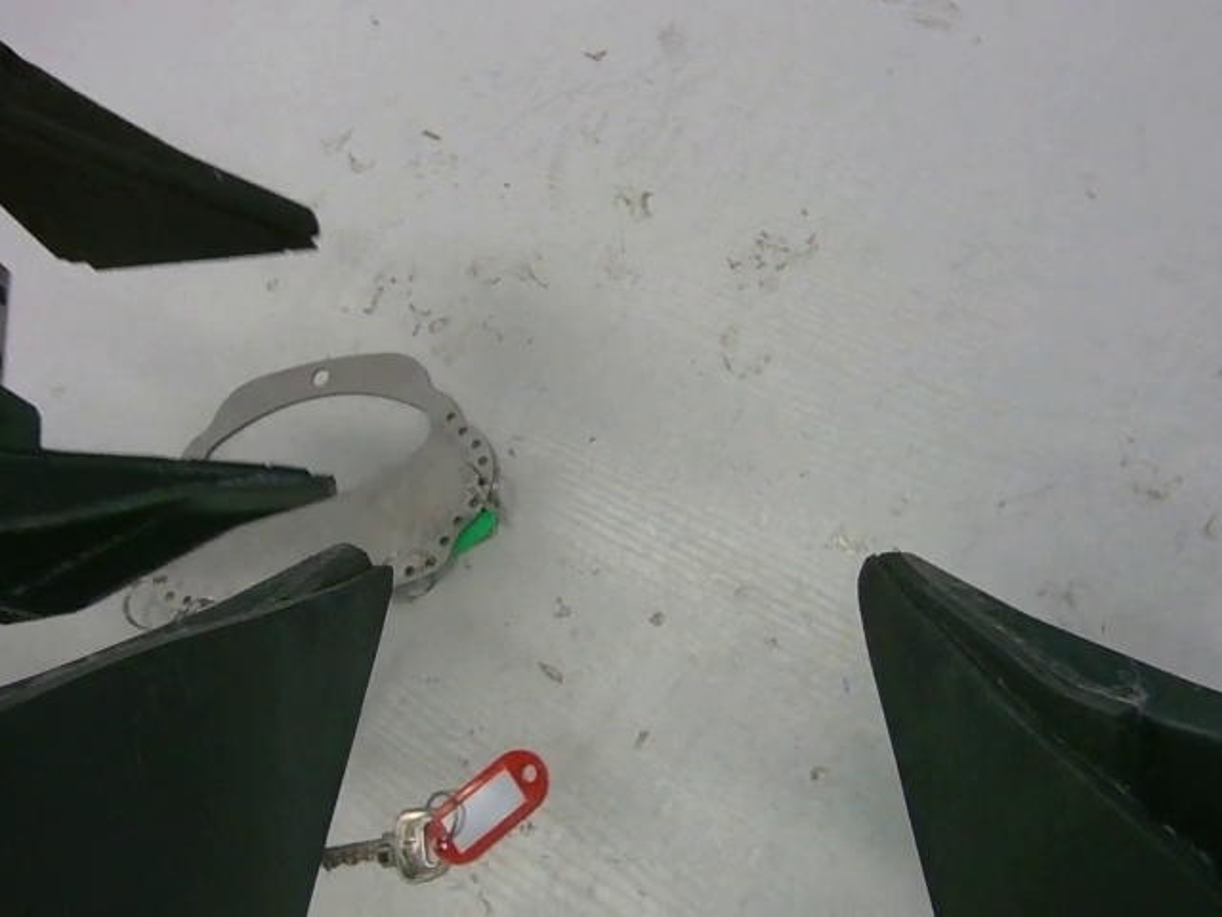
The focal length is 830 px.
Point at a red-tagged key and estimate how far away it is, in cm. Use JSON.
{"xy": [491, 803], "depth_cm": 30.0}
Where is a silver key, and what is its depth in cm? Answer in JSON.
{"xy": [396, 851], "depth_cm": 30.1}
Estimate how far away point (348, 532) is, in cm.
35.3
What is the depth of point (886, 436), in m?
0.313
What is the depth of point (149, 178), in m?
0.215
